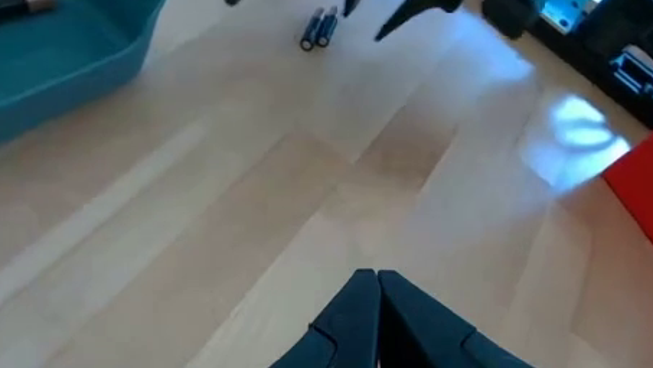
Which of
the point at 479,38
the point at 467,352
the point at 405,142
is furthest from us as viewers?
the point at 479,38

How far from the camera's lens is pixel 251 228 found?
0.869 ft

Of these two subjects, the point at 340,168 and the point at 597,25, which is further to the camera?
the point at 597,25

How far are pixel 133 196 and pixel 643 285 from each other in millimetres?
384

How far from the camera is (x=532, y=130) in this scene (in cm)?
41.9

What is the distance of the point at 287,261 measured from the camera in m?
0.26

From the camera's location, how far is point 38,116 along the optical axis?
23.5 cm

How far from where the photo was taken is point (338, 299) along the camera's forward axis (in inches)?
3.38

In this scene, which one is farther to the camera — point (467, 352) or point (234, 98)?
point (234, 98)

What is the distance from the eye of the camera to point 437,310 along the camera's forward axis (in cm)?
8.0

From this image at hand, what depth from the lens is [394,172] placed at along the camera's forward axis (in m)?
0.33

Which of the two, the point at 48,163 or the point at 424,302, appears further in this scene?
the point at 48,163

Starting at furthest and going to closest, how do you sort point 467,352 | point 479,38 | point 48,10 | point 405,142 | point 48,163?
point 479,38, point 405,142, point 48,10, point 48,163, point 467,352

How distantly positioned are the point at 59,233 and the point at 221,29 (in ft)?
0.60

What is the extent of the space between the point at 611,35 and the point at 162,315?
0.50m

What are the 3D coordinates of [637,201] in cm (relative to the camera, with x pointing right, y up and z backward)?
(26.9, -1.5, -40.5)

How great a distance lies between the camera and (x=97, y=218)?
9.23 inches

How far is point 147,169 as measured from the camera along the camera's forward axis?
0.850 ft

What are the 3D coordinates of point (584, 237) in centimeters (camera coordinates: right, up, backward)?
(20.5, -4.3, -37.1)

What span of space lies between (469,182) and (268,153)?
0.511 feet

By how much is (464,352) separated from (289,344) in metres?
0.19

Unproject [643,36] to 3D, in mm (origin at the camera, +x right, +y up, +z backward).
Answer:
(317, 147, -477)

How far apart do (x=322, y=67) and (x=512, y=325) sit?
0.741 ft
